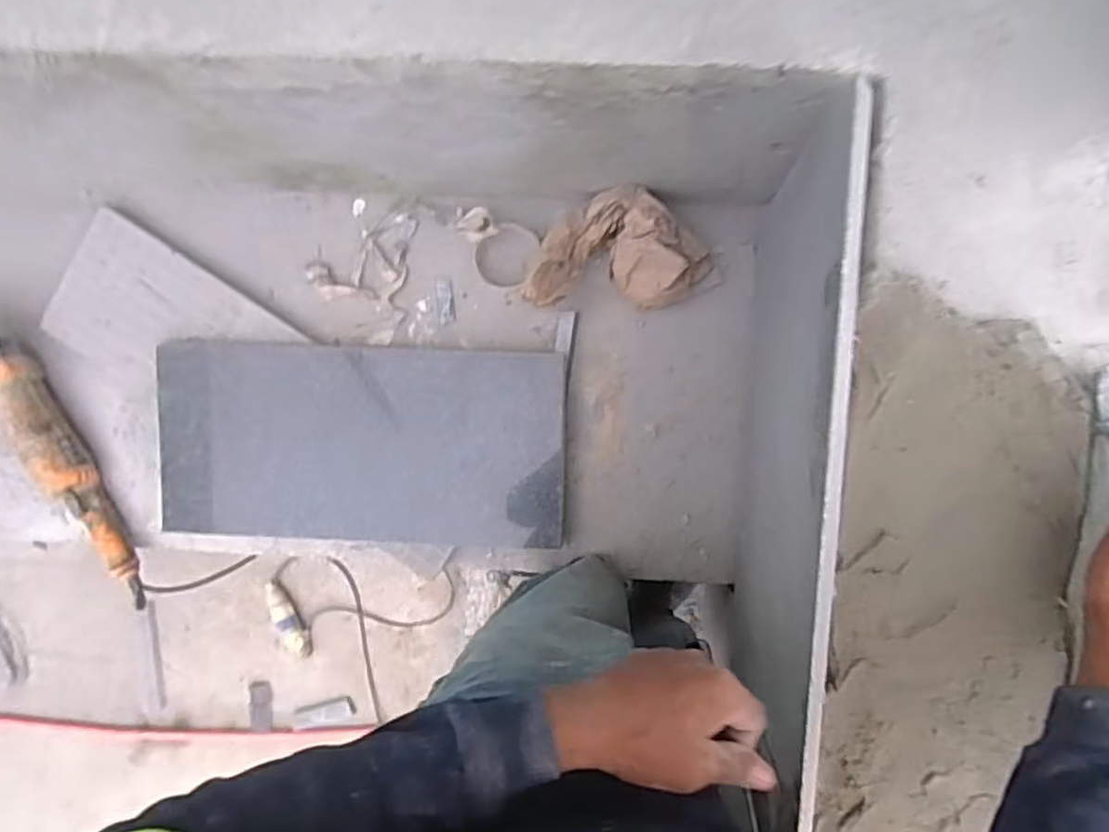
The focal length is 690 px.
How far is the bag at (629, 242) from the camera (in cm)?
78.3
